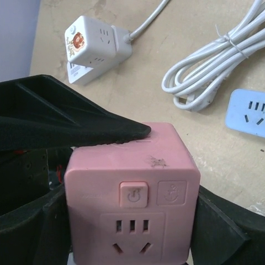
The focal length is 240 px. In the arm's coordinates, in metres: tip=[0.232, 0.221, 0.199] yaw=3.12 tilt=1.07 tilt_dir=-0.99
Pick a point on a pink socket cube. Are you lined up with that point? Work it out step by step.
Pink socket cube: at (132, 204)
Spot straight below the gripper: (245, 157)
Error right in the picture ≈ 0.039 m, ignoring height (the point only appears left of the landing spot because of the viewpoint)
Error up in the picture ≈ 0.000 m
Picture right, in the arm's axes = (cos(yaw), sin(yaw)) = (cos(3.12), sin(3.12)) = (-1.000, 0.022)
Picture up, in the arm's axes = (-sin(yaw), cos(yaw)) = (-0.022, -1.000)
Move = error right · picture right + error up · picture up = 0.039 · (-1.000, 0.022) + 0.000 · (-0.022, -1.000) = (-0.039, 0.001) m
New position = tip + move = (0.232, 0.221) + (-0.039, 0.001) = (0.193, 0.222) m
Length of the move = √((-0.039)² + 0.001²) = 0.039 m
Lined up (within 0.02 m)? 0.039 ≥ 0.02, so no
